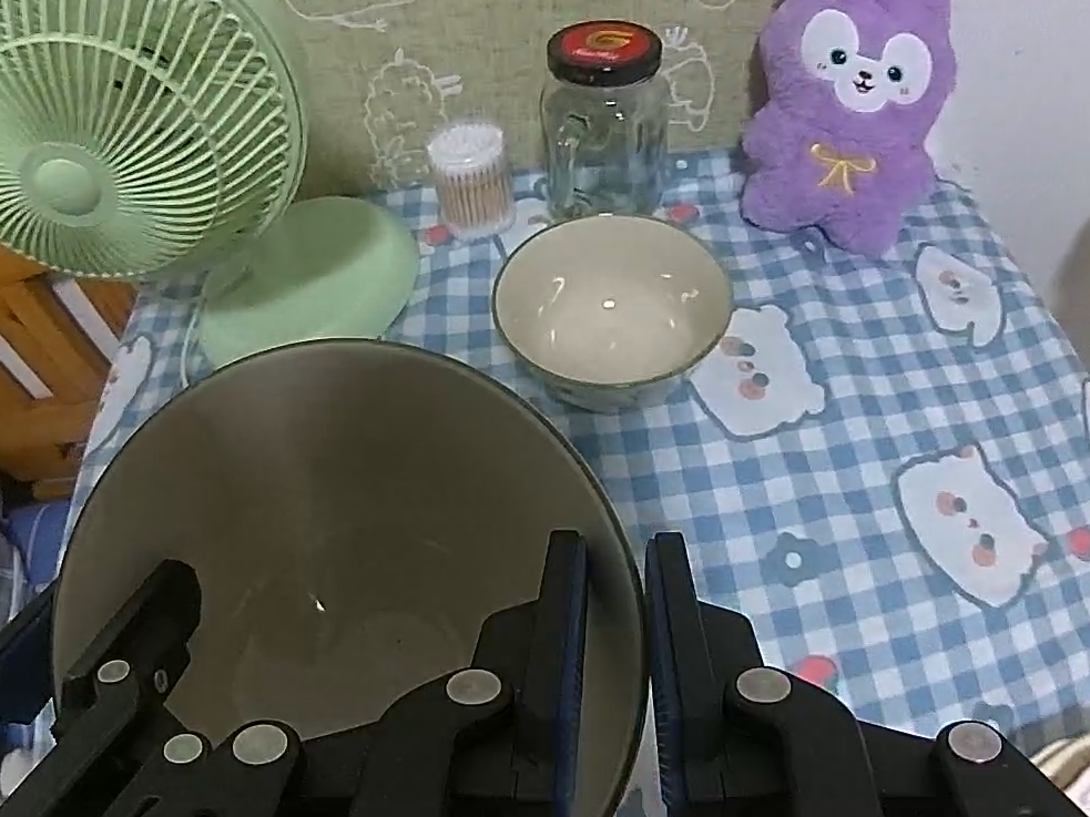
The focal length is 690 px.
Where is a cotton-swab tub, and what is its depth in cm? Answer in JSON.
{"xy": [467, 180], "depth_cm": 44.0}
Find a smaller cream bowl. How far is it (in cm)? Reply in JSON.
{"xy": [610, 308], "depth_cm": 40.4}
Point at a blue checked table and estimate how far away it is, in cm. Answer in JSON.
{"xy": [893, 441], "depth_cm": 38.1}
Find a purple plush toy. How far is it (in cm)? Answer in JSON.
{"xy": [851, 108], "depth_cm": 40.4}
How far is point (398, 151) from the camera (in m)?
0.498
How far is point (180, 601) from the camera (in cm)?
12.6
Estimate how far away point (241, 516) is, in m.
0.141
